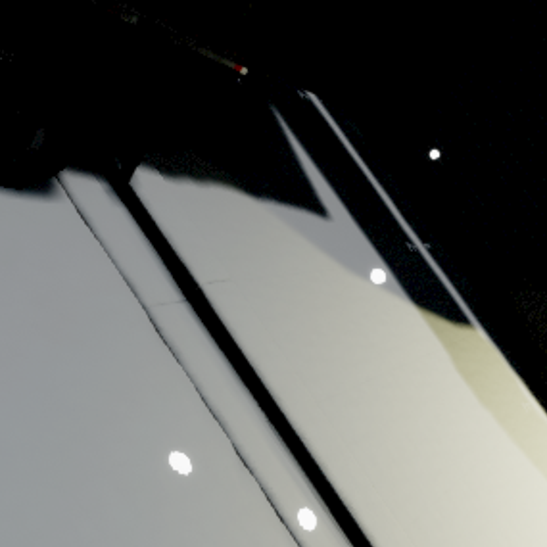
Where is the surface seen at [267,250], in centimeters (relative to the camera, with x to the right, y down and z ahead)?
(-2, -17, 602)

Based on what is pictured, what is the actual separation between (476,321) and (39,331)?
5.55 m

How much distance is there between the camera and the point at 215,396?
4.66 metres

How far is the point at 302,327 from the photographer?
553cm

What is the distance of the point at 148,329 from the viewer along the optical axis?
4.87 m

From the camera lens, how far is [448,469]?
212 inches

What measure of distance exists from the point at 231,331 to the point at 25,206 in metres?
1.69

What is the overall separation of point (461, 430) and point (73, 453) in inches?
151

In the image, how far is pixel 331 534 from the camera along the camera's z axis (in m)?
4.33

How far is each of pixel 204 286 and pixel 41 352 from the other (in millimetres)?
1368

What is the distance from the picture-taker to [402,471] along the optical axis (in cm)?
499

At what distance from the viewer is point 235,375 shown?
16.2ft

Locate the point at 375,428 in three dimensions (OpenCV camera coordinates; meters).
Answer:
(0.89, 1.36, 5.16)

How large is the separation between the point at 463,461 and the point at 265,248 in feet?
9.22

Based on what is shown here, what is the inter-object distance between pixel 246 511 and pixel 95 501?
1.05 metres

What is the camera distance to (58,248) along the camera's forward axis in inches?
194

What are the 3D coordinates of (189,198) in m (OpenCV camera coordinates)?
(-0.69, -0.59, 5.83)

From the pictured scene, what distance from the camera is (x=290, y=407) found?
471cm
